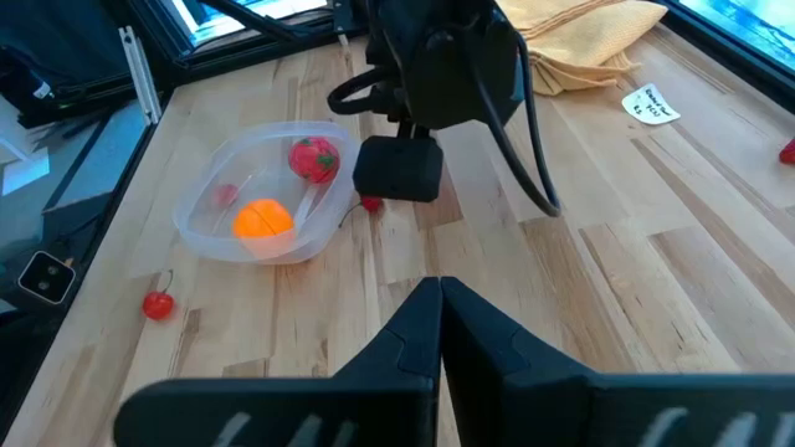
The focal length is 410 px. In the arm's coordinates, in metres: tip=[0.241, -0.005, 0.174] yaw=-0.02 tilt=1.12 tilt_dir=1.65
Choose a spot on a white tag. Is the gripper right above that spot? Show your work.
White tag: pixel (644, 104)
Spot straight below the gripper: below the picture
Gap right in the picture ≈ 0.210 m
Gap up in the picture ≈ 0.322 m
Picture right, in the arm's axes = (cos(yaw), sin(yaw)) = (cos(-0.02), sin(-0.02)) = (1.000, -0.020)
Picture up, in the arm's axes = (-sin(yaw), cos(yaw)) = (0.020, 1.000)
Move = gap right × picture right + gap up × picture up = 0.210 × (1.000, -0.020) + 0.322 × (0.020, 1.000) = (0.216, 0.318) m
New position = tip + move = (0.241, -0.005) + (0.216, 0.318) = (0.457, 0.313) m
Distance to move = √(0.216² + 0.318²) = 0.384 m
Lined up (within 0.02 m)? 0.384 ≥ 0.02, so no
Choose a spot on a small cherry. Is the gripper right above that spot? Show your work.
Small cherry: pixel (158, 302)
Spot straight below the gripper: below the picture
Gap right in the picture ≈ -0.274 m
Gap up in the picture ≈ 0.135 m
Picture right, in the arm's axes = (cos(yaw), sin(yaw)) = (cos(-0.02), sin(-0.02)) = (1.000, -0.020)
Picture up, in the arm's axes = (-sin(yaw), cos(yaw)) = (0.020, 1.000)
Move = gap right × picture right + gap up × picture up = -0.274 × (1.000, -0.020) + 0.135 × (0.020, 1.000) = (-0.271, 0.140) m
New position = tip + move = (0.241, -0.005) + (-0.271, 0.140) = (-0.030, 0.135) m
Distance to move = √((-0.271)² + 0.140²) = 0.305 m
Lined up (within 0.02 m)? 0.305 ≥ 0.02, so no
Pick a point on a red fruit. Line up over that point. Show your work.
Red fruit: pixel (313, 159)
Spot straight below the gripper: below the picture
Gap right in the picture ≈ -0.137 m
Gap up in the picture ≈ 0.273 m
Picture right, in the arm's axes = (cos(yaw), sin(yaw)) = (cos(-0.02), sin(-0.02)) = (1.000, -0.020)
Picture up, in the arm's axes = (-sin(yaw), cos(yaw)) = (0.020, 1.000)
Move = gap right × picture right + gap up × picture up = -0.137 × (1.000, -0.020) + 0.273 × (0.020, 1.000) = (-0.132, 0.276) m
New position = tip + move = (0.241, -0.005) + (-0.132, 0.276) = (0.109, 0.271) m
Distance to move = √((-0.132)² + 0.276²) = 0.306 m
Lined up before the move (within 0.02 m)? 0.306 ≥ 0.02, so no
